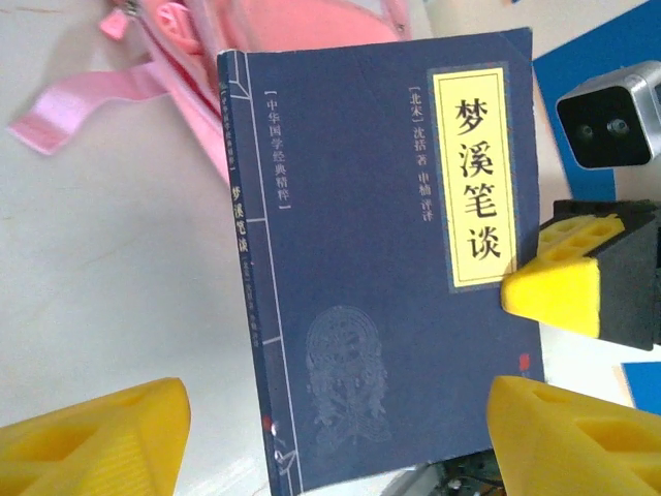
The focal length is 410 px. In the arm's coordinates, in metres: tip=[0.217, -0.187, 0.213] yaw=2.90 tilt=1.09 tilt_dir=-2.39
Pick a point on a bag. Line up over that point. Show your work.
Bag: at (184, 35)
Going straight down, the gripper lands at: (76, 408)
Offset right in the picture ≈ 0.004 m
Offset up in the picture ≈ 0.244 m
Picture right, in the arm's axes = (cos(yaw), sin(yaw)) = (cos(2.90), sin(2.90)) = (-0.971, 0.239)
Picture up, in the arm's axes = (-sin(yaw), cos(yaw)) = (-0.239, -0.971)
Move = offset right * picture right + offset up * picture up = 0.004 * (-0.971, 0.239) + 0.244 * (-0.239, -0.971) = (-0.062, -0.236) m
Goal = tip + move = (0.217, -0.187) + (-0.062, -0.236) = (0.155, -0.423) m
Distance to move = sqrt((-0.062)^2 + (-0.236)^2) = 0.244 m
Lined up before the move (within 0.02 m)? 0.244 >= 0.02, so no
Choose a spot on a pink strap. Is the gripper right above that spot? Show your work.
Pink strap: at (52, 123)
Going straight down, the gripper lands at: (76, 408)
Offset right in the picture ≈ -0.050 m
Offset up in the picture ≈ 0.160 m
Picture right, in the arm's axes = (cos(yaw), sin(yaw)) = (cos(2.90), sin(2.90)) = (-0.971, 0.239)
Picture up, in the arm's axes = (-sin(yaw), cos(yaw)) = (-0.239, -0.971)
Move = offset right * picture right + offset up * picture up = -0.050 * (-0.971, 0.239) + 0.160 * (-0.239, -0.971) = (0.010, -0.167) m
Goal = tip + move = (0.217, -0.187) + (0.010, -0.167) = (0.227, -0.354) m
Distance to move = sqrt(0.010^2 + (-0.167)^2) = 0.167 m
Lined up (within 0.02 m)? 0.167 >= 0.02, so no
